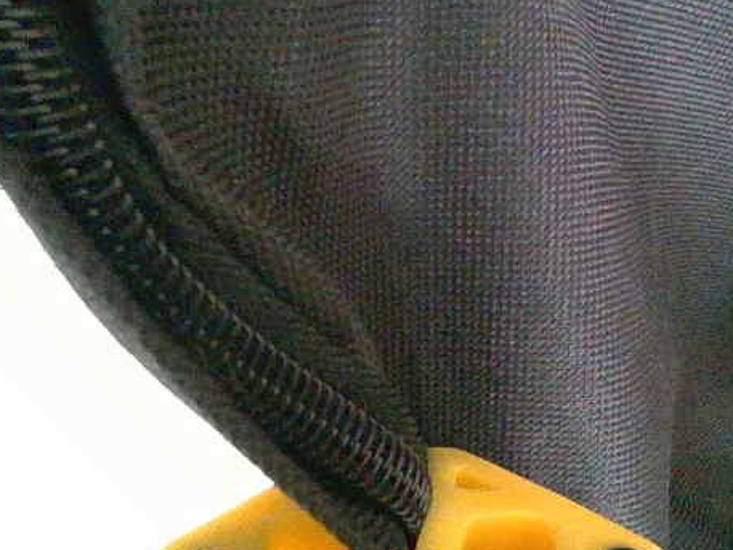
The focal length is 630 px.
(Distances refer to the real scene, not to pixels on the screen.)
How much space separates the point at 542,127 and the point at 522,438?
4.6 centimetres

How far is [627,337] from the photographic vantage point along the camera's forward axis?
0.096 metres

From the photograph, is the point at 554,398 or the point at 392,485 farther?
the point at 554,398

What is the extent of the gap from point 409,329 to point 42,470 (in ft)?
0.403

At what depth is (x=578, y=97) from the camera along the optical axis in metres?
0.088

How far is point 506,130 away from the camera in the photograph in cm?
8.6

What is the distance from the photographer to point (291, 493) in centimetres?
6.2

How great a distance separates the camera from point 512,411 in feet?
0.304

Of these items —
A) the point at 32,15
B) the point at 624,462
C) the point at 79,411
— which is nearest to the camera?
the point at 32,15

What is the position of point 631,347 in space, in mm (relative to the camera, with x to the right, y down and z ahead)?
(42, 11, 97)

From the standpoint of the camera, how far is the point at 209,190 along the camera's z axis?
0.065 m

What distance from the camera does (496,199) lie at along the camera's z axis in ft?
0.286

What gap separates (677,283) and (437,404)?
6.3cm

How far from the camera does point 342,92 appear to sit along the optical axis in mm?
79

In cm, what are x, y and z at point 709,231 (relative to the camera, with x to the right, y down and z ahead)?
(7.0, -0.9, 12.4)

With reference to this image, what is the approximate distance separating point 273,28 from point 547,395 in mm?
63

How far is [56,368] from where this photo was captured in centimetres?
16.0

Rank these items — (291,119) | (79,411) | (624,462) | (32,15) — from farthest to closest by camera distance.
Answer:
1. (79,411)
2. (624,462)
3. (291,119)
4. (32,15)

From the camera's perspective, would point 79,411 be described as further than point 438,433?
Yes

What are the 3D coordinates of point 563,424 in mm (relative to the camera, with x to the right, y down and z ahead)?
(30, 23, 94)

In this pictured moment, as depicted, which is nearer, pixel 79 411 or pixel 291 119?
pixel 291 119

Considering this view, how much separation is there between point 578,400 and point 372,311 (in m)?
0.035

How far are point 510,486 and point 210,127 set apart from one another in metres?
0.055
